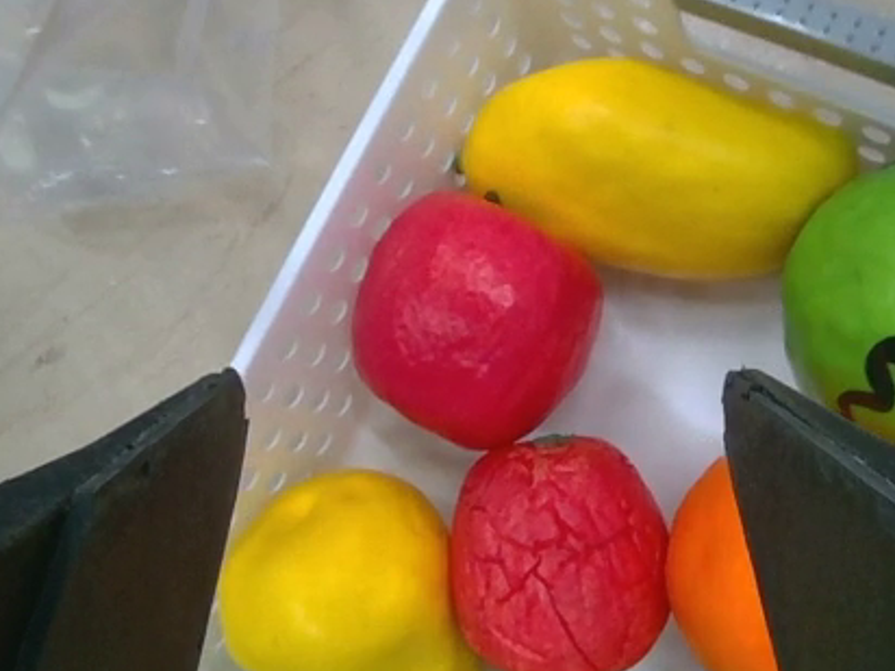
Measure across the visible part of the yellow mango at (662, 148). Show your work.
Real size ≈ 6.1 cm
Endpoints: (622, 268), (687, 75)
Apparent size = √((687 − 622)² + (268 − 75)²) = 204 px
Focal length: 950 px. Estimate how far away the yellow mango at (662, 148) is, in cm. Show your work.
Depth = focal length × real size / apparent size = 950 × 6.1 / 204 = 28.4 cm
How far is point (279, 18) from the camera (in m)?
0.399
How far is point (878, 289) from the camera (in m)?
0.222
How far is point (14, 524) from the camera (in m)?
0.084
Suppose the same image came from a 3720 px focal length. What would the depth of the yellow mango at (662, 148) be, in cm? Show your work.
Depth = focal length × real size / apparent size = 3720 × 6.1 / 204 = 111.2 cm
